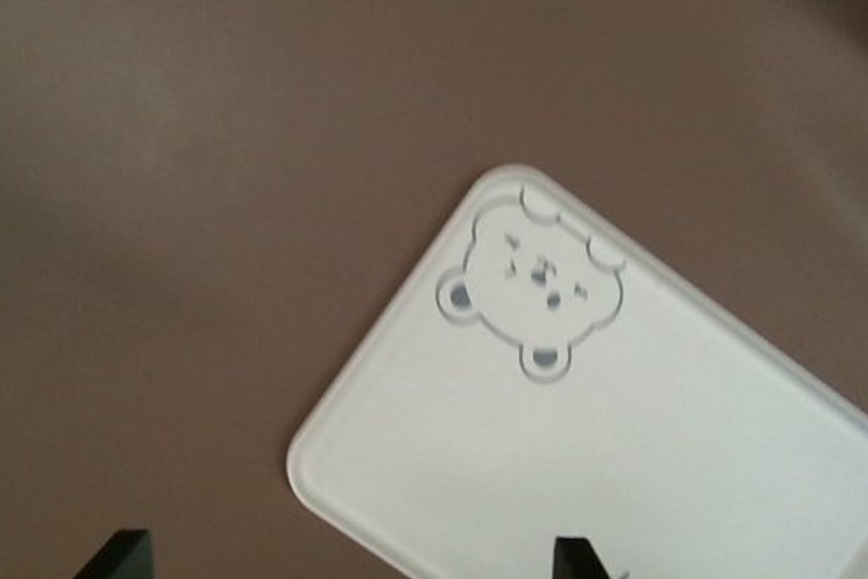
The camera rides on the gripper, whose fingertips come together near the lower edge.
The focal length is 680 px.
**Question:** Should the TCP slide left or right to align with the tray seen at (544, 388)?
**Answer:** right

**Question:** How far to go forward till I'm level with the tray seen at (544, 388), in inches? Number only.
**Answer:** 11.7

